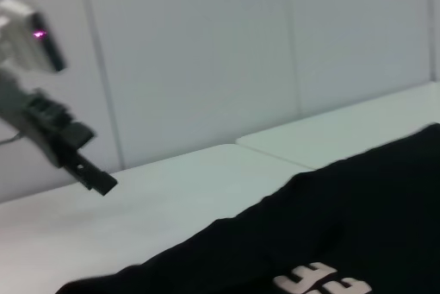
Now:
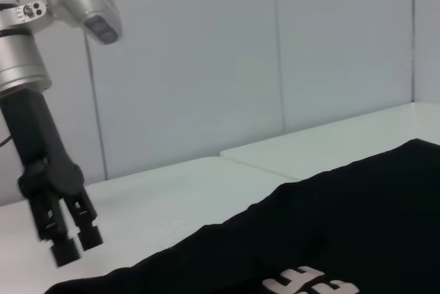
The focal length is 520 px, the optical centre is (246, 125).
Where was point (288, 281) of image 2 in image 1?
[300, 278]
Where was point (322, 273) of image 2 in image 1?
[334, 270]
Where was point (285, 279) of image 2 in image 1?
[296, 277]
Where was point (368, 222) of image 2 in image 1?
[383, 215]
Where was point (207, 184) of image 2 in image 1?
[221, 174]
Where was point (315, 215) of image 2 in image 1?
[329, 206]
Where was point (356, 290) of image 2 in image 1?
[369, 289]
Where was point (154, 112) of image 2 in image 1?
[168, 101]
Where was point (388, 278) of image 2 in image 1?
[401, 276]
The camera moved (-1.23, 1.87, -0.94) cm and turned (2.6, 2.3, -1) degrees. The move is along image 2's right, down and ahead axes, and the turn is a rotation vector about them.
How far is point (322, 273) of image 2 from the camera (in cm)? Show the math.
In image 1: (334, 270)
Lens distortion: small
Without the rotation = (334, 270) rotated by (-2.6, -2.3, 1) degrees = (311, 296)
Disparity in y = 296 - 273 = 23 px
Pixels from centre = 296 - 125 = 171 px
Depth = (focal length · move down - pixels from centre · move ahead) / disparity = (520 · 1.87 - 171 · (-0.94)) / 23 = (972.4 - (-160.74)) / 23 = 1133.14 / 23 = 49.3 cm
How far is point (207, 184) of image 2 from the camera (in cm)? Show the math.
In image 1: (221, 174)
Lens distortion: small
Without the rotation = (221, 174) rotated by (-2.6, -2.3, 1) degrees = (199, 197)
Disparity in y = 197 - 184 = 13 px
Pixels from centre = 197 - 125 = 72 px
Depth = (focal length · move down - pixels from centre · move ahead) / disparity = (520 · 1.87 - 72 · (-0.94)) / 13 = (972.4 - (-67.68)) / 13 = 1040.08 / 13 = 80.0 cm
